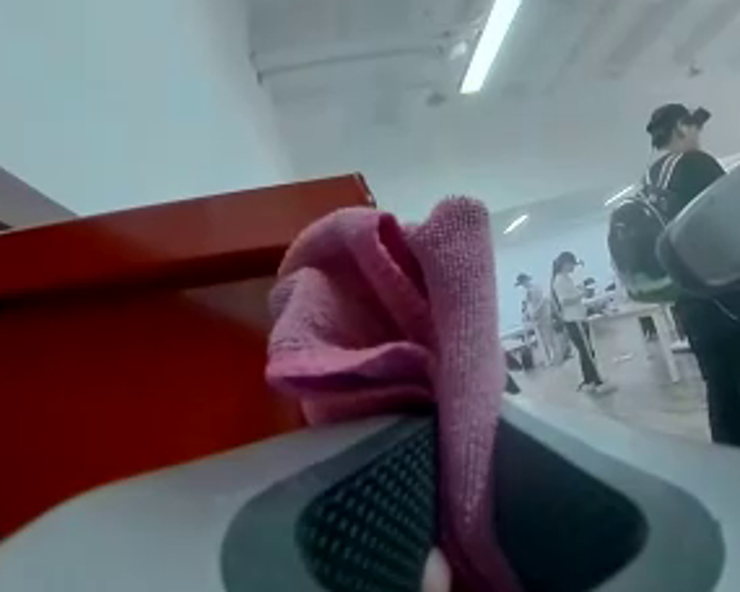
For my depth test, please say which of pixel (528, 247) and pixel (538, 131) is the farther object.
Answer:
pixel (528, 247)
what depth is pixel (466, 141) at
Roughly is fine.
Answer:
344 centimeters
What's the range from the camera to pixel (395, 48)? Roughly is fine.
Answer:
218 centimeters
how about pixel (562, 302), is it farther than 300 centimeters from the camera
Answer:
yes
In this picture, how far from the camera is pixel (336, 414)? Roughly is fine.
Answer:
11 centimeters
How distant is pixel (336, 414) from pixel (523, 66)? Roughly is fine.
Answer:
389 centimeters
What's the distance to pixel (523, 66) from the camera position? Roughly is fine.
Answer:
303 centimeters
